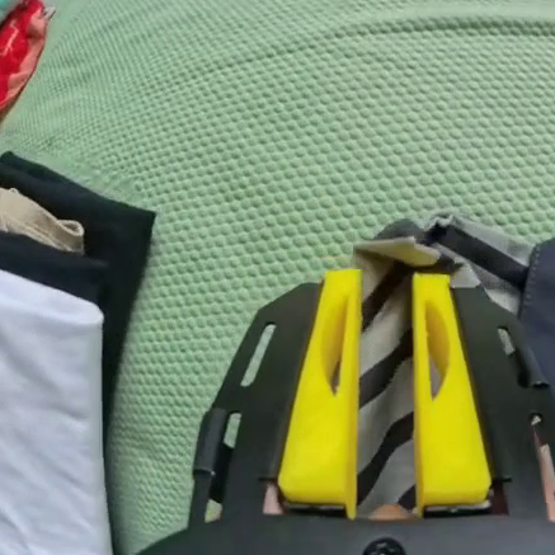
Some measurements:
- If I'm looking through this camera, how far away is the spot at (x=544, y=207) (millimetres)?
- The depth is 151mm.
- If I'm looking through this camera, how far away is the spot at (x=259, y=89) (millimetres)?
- The depth is 227mm.
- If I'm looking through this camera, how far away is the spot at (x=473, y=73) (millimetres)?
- The depth is 175mm.
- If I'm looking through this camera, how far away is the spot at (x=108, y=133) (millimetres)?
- The depth is 284mm.
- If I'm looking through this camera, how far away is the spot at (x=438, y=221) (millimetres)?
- The depth is 162mm.
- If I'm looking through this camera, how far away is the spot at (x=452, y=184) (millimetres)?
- The depth is 172mm.
